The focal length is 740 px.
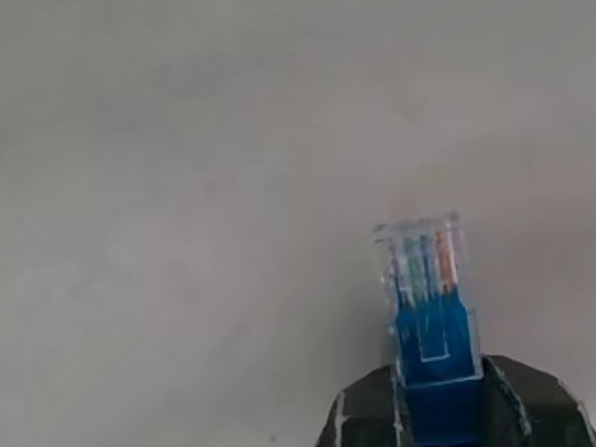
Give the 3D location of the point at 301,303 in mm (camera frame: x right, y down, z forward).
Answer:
(1, 11, 98)

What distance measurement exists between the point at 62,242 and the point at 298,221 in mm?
31

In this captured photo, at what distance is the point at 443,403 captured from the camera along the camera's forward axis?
8.9cm

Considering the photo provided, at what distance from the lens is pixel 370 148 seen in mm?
96

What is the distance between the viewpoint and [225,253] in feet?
0.319

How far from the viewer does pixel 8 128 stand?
97 mm

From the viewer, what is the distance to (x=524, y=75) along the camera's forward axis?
96mm

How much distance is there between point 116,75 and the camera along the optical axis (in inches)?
3.78

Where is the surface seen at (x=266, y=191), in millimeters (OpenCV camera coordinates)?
(-4, -4, 96)

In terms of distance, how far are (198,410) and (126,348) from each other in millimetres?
13

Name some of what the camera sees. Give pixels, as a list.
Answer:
- blue cable (423,272)

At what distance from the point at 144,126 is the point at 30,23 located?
0.71 inches

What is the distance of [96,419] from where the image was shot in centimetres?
10.1

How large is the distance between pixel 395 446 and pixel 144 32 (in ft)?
0.193

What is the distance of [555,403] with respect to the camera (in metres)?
0.074
